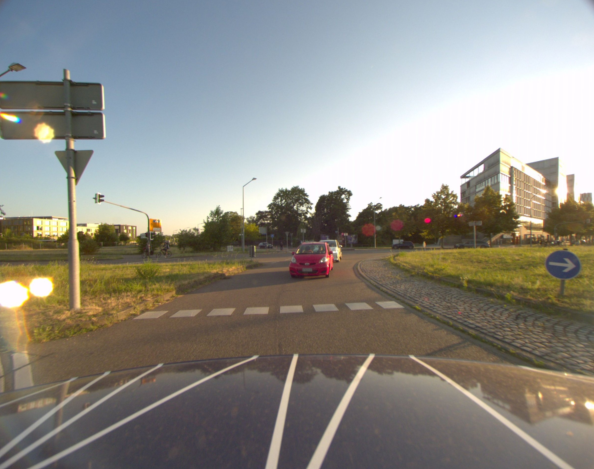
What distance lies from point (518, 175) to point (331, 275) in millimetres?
101900

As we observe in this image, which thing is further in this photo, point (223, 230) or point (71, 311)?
point (223, 230)

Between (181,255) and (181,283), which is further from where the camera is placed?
(181,255)

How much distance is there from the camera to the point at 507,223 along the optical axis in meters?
42.8

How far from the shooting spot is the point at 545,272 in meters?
4.86

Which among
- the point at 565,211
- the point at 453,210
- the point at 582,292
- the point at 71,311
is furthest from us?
the point at 565,211

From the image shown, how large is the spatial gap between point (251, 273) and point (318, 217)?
49.7m

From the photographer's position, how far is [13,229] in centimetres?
7229

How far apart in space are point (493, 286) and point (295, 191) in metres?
68.6

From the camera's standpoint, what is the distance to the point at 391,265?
41.4 feet

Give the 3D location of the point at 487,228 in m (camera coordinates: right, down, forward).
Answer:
(38.97, -1.19, 46.34)

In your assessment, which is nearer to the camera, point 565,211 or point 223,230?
point 223,230

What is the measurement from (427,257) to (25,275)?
71.6 ft

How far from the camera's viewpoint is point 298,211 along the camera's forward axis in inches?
2896

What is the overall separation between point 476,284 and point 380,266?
6.36m

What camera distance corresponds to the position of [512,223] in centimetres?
4359

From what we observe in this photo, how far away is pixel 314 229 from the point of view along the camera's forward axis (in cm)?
6009

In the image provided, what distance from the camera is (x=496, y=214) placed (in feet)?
145

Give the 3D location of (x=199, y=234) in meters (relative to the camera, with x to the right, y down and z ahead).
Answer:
(-15.69, -0.01, 35.96)

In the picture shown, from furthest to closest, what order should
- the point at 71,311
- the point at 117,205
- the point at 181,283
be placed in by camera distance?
the point at 117,205
the point at 181,283
the point at 71,311

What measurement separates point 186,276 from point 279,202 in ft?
217

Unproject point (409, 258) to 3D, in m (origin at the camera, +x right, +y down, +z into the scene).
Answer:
(7.61, 1.61, 15.22)

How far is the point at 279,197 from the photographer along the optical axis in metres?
77.3
